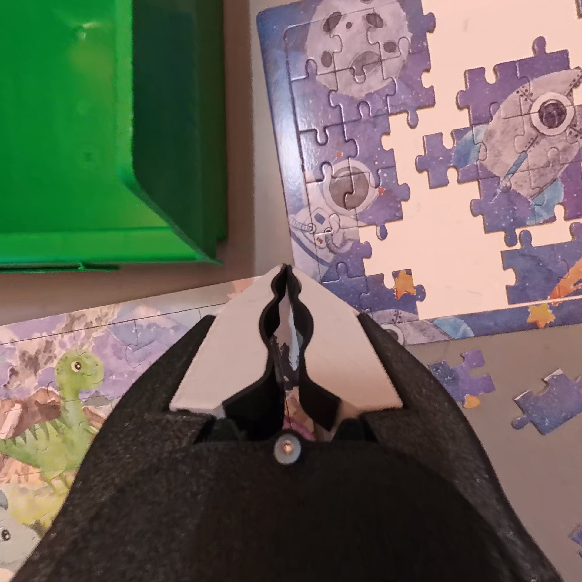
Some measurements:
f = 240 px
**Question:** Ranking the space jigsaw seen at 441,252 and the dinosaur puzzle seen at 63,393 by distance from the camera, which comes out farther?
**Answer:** dinosaur puzzle

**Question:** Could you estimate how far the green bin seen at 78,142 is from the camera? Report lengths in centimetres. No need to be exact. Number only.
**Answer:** 16

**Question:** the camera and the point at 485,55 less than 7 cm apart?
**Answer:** no

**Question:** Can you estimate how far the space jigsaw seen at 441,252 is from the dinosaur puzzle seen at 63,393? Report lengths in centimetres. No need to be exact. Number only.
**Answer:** 27

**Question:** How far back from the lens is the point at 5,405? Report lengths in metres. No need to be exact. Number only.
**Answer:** 0.17

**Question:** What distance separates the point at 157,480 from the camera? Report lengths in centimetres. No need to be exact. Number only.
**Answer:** 5

